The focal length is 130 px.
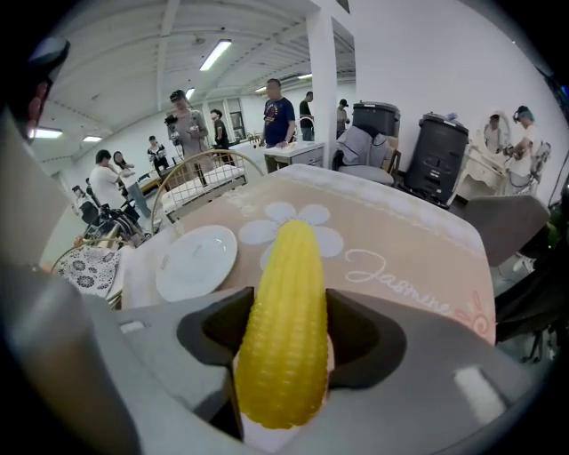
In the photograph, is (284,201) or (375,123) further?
(375,123)

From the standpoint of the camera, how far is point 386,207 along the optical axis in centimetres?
25.4

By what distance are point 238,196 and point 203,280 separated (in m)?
0.235

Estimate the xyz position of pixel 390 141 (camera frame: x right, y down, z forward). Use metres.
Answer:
(1.090, -0.871, 1.083)

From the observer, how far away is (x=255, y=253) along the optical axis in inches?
7.91

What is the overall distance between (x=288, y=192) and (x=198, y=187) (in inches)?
36.43

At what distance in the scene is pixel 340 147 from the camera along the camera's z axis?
950mm

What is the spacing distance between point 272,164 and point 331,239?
67.95 inches

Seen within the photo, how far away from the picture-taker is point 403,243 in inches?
7.14

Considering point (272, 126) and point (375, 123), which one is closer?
point (375, 123)

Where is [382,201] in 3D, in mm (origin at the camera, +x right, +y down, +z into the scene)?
(220, -52, 272)

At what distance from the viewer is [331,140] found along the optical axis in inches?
64.02

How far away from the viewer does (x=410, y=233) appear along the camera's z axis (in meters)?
0.194

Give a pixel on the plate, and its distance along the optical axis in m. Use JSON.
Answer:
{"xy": [198, 262], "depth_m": 0.189}

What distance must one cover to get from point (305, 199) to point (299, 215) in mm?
60

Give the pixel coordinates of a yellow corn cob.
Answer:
[283,328]

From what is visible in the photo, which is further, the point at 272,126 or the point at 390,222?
the point at 272,126

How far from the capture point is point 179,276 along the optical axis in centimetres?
16.8

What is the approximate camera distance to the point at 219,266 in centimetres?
18.0
